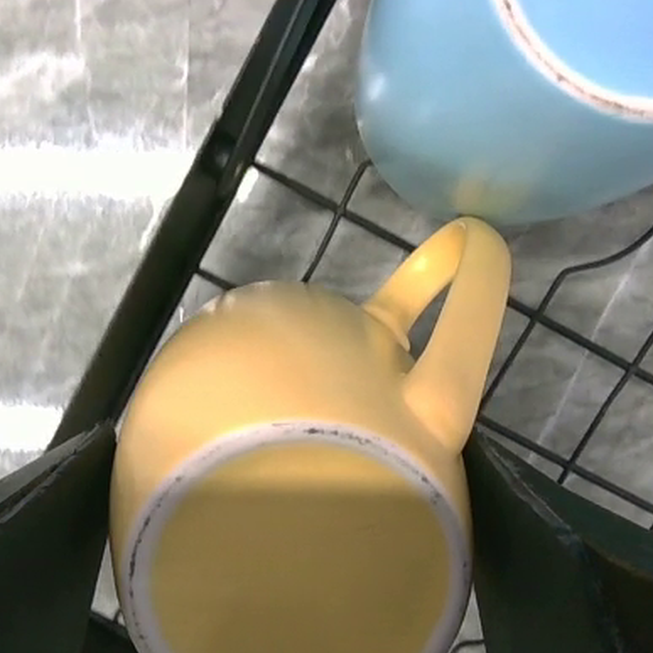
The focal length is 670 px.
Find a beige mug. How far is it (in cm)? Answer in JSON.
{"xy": [291, 537], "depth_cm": 10.6}
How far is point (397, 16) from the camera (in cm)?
12.7
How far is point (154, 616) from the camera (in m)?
0.108
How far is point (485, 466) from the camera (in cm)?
12.4
